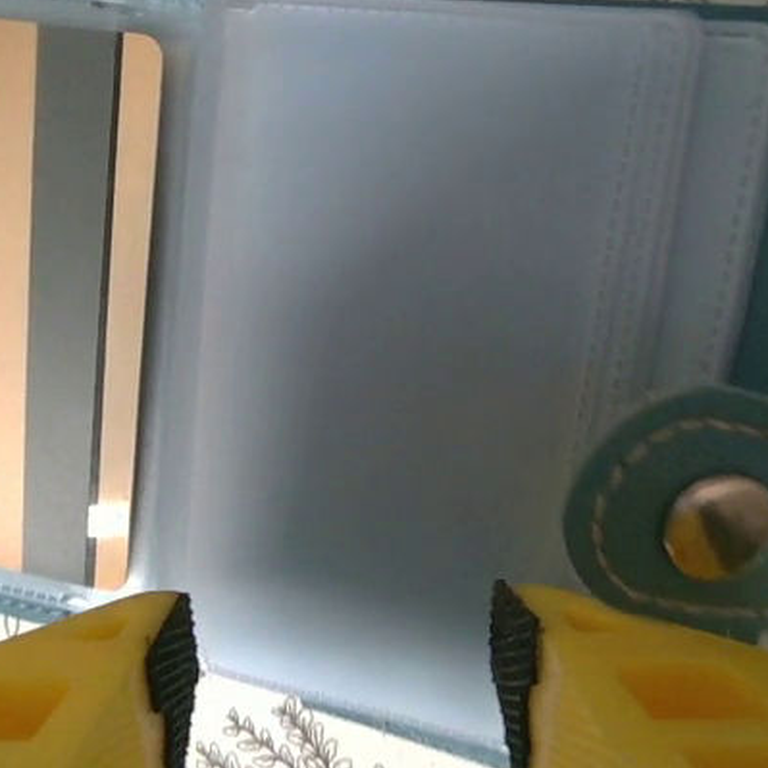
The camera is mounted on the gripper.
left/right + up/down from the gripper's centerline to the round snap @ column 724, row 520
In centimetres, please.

right 4.0 cm and up 2.1 cm

